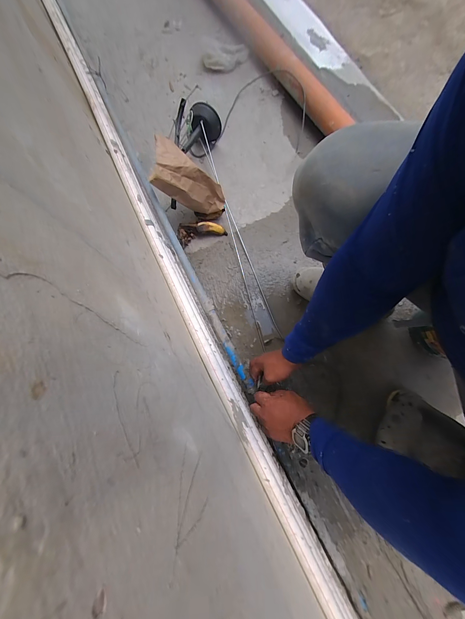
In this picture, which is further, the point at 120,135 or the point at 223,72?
the point at 223,72

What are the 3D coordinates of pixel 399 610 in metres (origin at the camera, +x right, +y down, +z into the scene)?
(0.390, 0.705, 0.561)

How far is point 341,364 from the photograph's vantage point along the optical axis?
27.59 inches

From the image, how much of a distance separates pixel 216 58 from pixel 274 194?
570 mm

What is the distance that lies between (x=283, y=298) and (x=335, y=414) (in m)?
0.358

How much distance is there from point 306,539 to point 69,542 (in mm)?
504

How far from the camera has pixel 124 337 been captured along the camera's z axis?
171 millimetres

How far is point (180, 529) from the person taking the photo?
120 mm

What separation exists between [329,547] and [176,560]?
0.693 m

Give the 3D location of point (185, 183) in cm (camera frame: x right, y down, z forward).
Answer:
(-12.5, -33.7, 64.0)

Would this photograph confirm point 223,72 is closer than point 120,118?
No

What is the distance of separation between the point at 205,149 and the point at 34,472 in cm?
96.0

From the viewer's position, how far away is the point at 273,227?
804 mm

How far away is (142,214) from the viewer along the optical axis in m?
0.526

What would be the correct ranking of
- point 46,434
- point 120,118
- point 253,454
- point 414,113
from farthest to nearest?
point 414,113
point 120,118
point 253,454
point 46,434

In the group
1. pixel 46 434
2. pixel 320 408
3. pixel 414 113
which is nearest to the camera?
pixel 46 434

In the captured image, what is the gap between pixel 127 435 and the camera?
0.376 feet

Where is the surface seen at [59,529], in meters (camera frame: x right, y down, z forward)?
(-0.045, 0.058, 0.063)

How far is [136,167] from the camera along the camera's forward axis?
0.666 metres

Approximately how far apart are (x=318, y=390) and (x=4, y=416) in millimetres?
724

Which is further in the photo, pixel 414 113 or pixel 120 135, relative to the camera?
pixel 414 113

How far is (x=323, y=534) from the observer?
0.565 meters

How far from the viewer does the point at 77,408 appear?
9.0 centimetres
